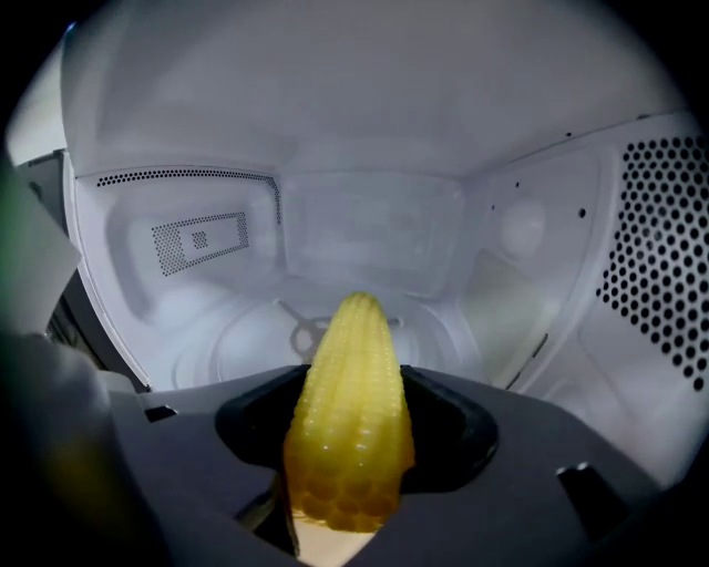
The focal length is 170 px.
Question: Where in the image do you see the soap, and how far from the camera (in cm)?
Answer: not visible

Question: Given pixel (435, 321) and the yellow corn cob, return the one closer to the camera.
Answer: the yellow corn cob

